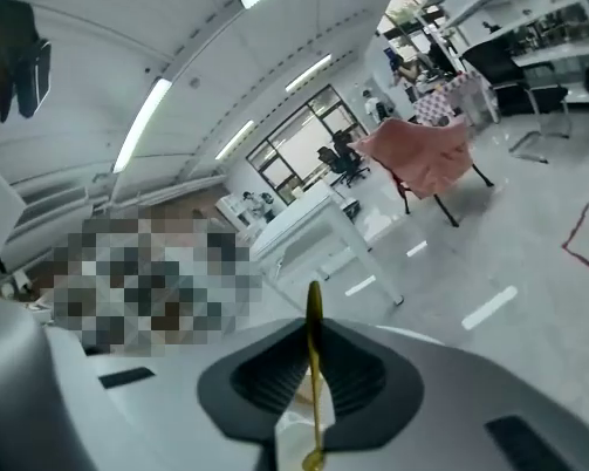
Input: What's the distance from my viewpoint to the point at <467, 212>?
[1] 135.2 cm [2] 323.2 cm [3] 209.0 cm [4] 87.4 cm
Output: 4
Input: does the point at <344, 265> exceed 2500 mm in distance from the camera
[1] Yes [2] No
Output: 2
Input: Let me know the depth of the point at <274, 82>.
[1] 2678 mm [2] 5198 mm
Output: 1
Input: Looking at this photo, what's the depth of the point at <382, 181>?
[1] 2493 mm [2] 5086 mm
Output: 1
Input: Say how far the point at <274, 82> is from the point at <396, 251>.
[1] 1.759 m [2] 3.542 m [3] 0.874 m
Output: 2
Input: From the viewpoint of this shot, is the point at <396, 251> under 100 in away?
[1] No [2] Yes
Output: 2
